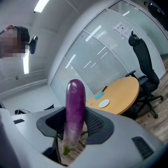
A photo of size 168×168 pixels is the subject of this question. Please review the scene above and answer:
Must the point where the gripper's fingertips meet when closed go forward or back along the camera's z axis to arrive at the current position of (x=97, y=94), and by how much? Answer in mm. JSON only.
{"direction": "forward", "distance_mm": 1085}

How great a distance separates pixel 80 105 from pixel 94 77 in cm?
132.1

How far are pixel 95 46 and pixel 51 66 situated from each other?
7.075 feet

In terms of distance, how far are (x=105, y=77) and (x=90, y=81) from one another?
434mm

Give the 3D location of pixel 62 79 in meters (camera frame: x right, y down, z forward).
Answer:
(-0.930, -0.191, 1.977)

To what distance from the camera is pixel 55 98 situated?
2559mm

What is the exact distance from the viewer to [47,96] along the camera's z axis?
2326 millimetres

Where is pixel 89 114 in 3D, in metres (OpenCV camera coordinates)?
(0.013, 0.059, 0.089)

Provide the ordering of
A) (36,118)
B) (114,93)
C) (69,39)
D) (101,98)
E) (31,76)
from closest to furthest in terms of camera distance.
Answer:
(36,118) → (114,93) → (101,98) → (69,39) → (31,76)

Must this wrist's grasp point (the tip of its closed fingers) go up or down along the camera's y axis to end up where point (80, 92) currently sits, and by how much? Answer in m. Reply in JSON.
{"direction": "up", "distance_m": 0.033}

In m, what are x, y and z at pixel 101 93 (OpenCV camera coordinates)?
(0.338, 0.175, 0.956)

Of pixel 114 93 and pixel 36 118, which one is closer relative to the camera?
pixel 36 118

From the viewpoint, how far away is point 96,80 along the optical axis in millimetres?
1376

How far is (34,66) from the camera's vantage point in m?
1.867

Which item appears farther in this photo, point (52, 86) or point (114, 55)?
point (52, 86)

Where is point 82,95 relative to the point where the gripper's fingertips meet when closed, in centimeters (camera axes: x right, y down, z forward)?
(2.0, -2.6, 0.2)

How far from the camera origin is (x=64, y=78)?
1.908 meters

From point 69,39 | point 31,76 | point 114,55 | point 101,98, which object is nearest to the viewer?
point 101,98

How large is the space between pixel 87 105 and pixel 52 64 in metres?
2.297

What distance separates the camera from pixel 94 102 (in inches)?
33.46

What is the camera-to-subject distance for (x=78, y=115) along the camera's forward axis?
0.310 ft

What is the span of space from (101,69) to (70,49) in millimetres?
1189

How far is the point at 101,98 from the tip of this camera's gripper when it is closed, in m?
0.832

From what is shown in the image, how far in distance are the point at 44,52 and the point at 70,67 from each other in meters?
1.850

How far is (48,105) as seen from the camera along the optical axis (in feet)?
6.955

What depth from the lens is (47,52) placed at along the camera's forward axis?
75.07 inches

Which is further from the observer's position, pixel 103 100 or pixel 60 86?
pixel 60 86
